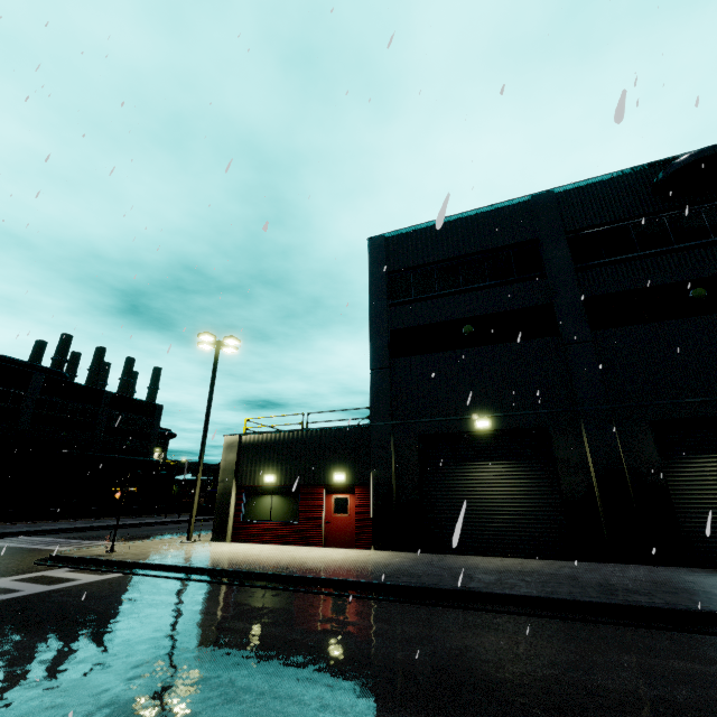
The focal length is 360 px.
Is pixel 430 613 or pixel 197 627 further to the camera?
pixel 430 613

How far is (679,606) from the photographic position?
6707 mm

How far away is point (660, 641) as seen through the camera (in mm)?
5871

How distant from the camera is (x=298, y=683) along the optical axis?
14.9 ft

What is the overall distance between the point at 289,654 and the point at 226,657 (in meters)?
0.92

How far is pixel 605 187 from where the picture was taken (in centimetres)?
1555

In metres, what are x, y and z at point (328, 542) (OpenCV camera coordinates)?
(-1.24, 7.70, 14.98)

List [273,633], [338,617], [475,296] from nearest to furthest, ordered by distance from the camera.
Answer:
[273,633] < [338,617] < [475,296]

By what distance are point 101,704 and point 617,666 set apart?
6650 millimetres

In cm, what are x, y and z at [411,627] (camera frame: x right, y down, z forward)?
(96, 487, 648)

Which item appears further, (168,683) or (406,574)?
(406,574)

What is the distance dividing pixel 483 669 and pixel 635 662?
88.7 inches

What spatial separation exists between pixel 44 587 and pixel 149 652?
658 centimetres

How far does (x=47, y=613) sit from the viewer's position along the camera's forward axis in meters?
7.32

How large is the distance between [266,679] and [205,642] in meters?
1.81

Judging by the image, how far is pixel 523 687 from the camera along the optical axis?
4.46 m

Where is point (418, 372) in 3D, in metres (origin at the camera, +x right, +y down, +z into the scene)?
(2.66, 0.62, 15.91)

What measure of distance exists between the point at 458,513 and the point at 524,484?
2688 mm

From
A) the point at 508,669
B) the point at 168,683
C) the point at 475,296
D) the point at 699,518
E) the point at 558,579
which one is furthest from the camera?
the point at 475,296

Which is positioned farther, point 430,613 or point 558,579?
point 558,579

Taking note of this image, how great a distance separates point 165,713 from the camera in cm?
394

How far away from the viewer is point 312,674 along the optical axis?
4773mm

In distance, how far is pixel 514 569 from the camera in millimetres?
10250
